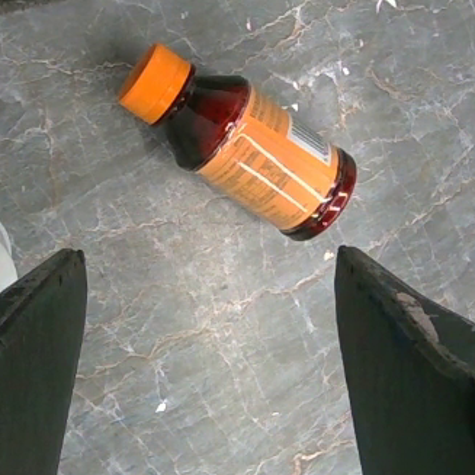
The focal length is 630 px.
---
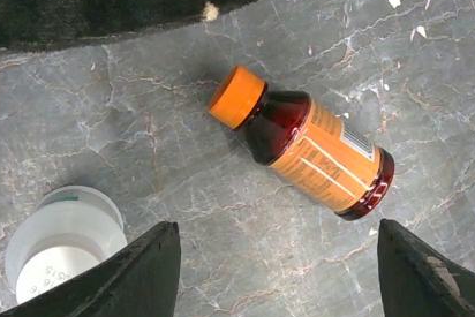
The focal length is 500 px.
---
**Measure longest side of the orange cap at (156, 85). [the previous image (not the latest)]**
2.8 cm

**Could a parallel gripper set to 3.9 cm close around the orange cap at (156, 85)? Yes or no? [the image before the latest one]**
Yes

